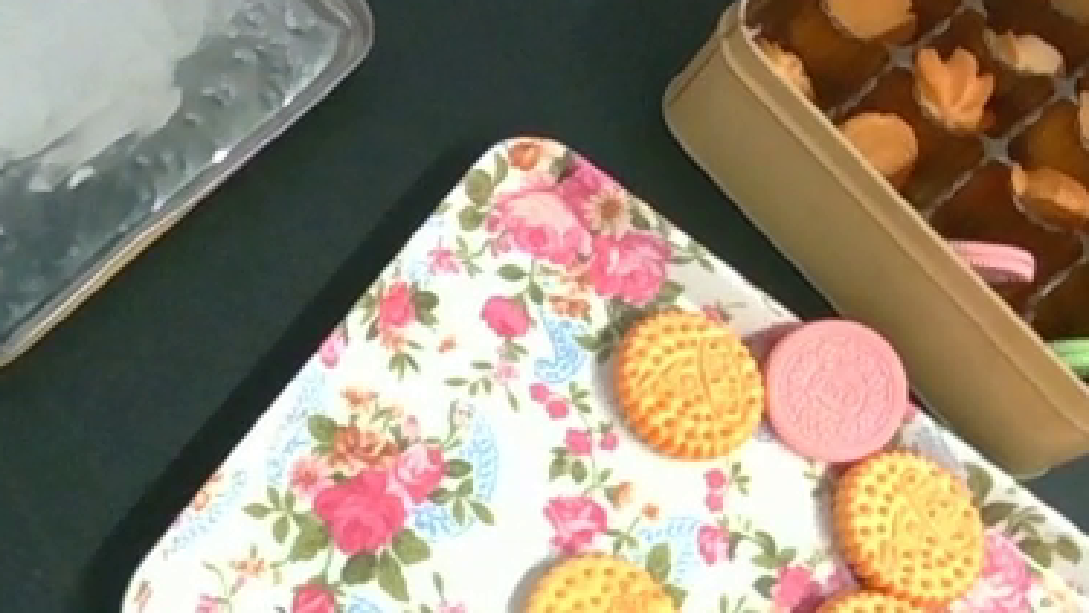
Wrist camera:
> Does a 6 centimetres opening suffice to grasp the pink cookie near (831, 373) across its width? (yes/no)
Yes.
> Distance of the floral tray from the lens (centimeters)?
37.1 centimetres.
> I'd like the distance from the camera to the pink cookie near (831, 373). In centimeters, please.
39.8 centimetres.
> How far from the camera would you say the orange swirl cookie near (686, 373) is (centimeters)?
39.1 centimetres.
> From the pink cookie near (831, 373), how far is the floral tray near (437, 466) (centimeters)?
13.1 centimetres.
